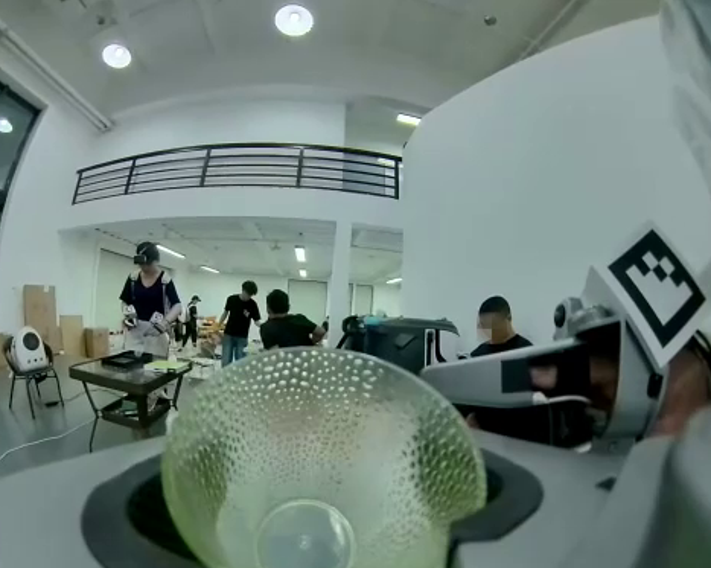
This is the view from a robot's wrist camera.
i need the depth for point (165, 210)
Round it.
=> 272 centimetres
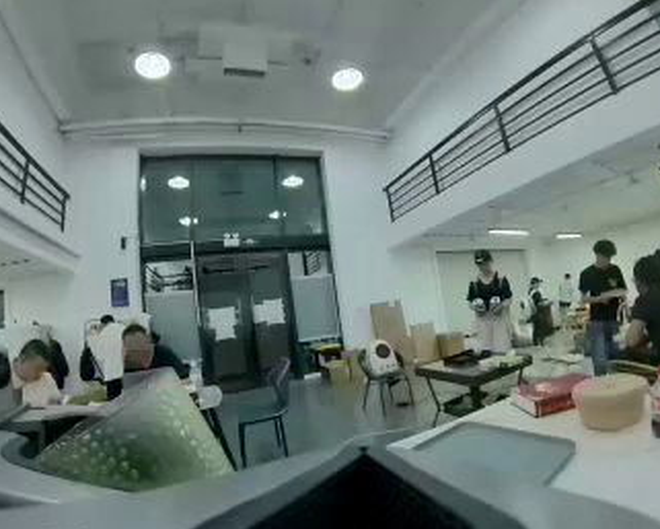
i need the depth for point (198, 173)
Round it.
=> 578 centimetres
